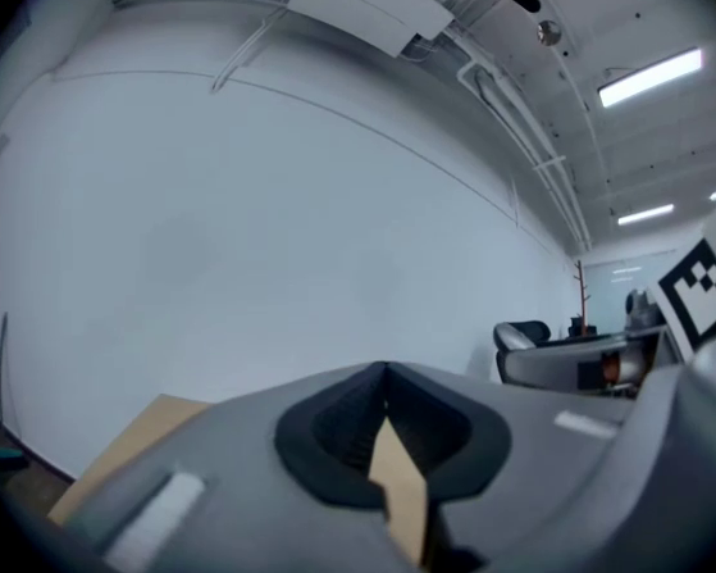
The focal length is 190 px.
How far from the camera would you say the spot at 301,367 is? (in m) 0.670 m.
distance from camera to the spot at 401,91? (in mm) 995 mm.
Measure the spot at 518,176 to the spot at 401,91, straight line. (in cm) 183.8 cm.
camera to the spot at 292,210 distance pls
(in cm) 68.8 cm.
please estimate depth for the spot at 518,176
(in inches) 67.4 in.
